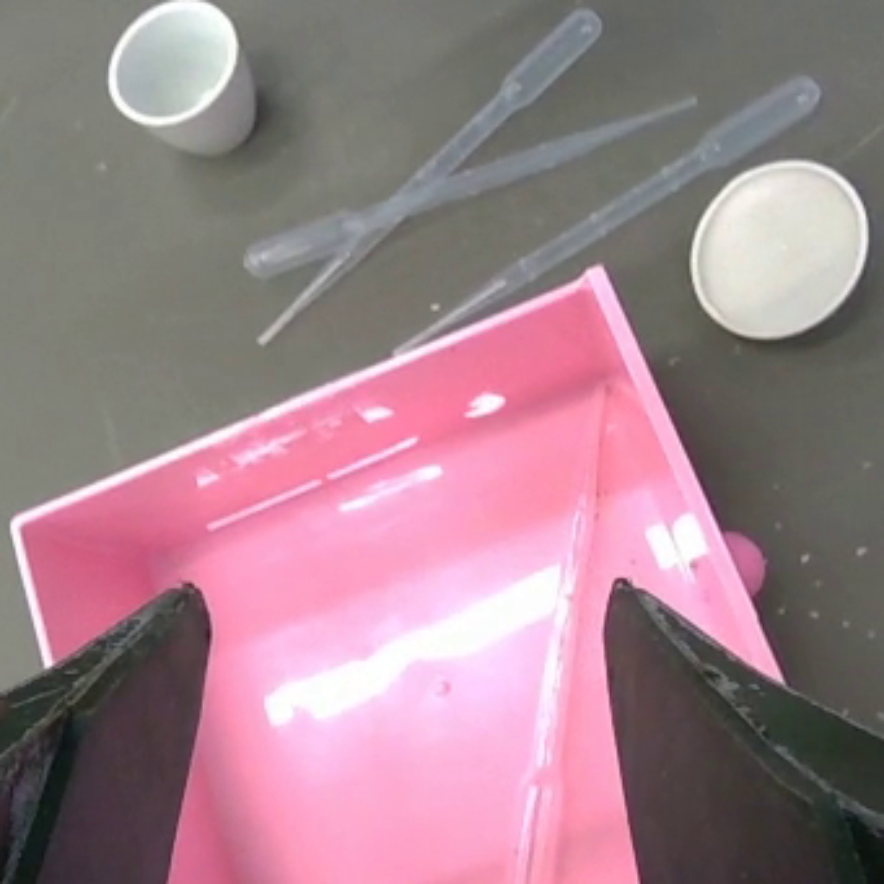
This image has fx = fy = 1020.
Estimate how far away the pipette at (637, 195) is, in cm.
32.1
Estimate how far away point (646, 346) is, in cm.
31.4
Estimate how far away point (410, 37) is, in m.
0.356
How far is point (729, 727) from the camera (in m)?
0.094
